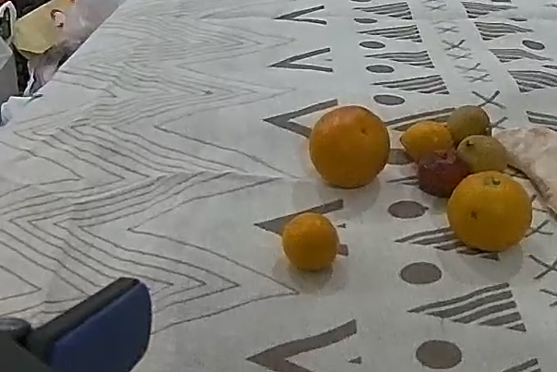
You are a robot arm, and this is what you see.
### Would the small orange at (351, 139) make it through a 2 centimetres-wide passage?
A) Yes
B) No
B

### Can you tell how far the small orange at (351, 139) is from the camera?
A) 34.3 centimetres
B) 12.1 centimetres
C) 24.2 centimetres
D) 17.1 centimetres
A

